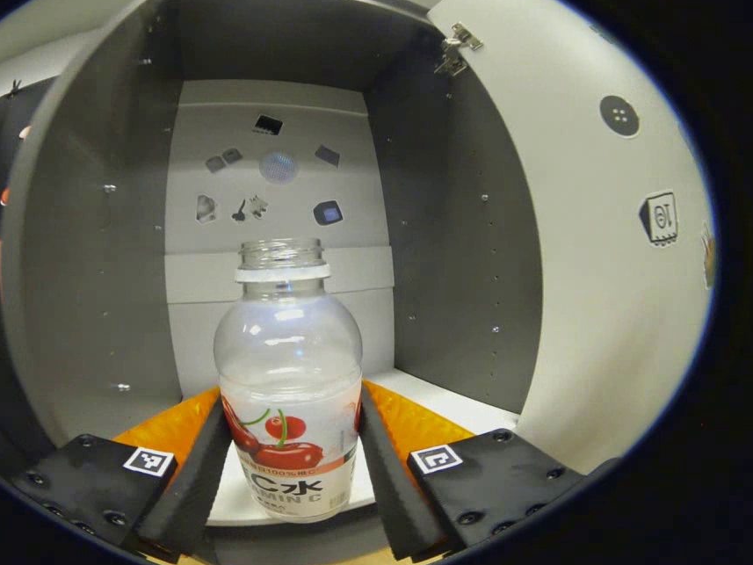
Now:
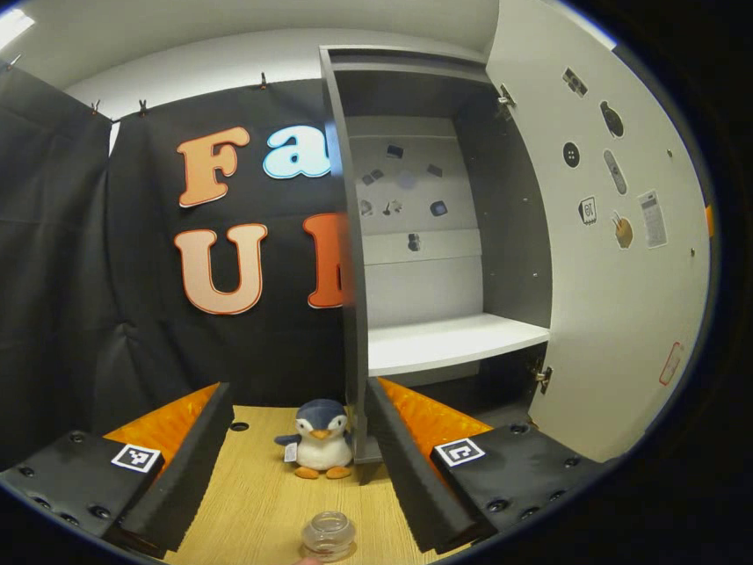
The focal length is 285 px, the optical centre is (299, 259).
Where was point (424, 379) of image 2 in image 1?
hidden
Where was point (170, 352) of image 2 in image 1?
hidden
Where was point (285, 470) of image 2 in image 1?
hidden
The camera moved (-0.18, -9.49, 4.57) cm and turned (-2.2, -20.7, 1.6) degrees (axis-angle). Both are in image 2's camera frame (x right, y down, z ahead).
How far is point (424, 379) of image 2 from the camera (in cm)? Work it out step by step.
Same point in image 1: hidden, so can't triangulate
Depth by eye ≈ 60.0 cm
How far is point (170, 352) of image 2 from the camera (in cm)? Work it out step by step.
Same point in image 1: hidden, so can't triangulate
Depth by eye ≈ 89.8 cm
